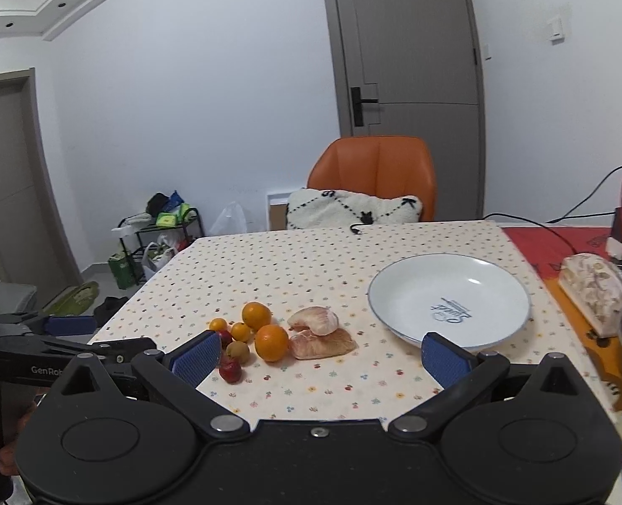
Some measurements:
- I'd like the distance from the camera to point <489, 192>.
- 63.9 inches.
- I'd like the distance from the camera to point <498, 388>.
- 2.8 inches.
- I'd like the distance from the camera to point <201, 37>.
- 60.7 inches.
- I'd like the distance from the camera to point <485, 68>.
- 53.1 inches.
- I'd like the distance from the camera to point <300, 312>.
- 15.0 inches.
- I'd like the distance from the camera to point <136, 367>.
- 2.9 inches.
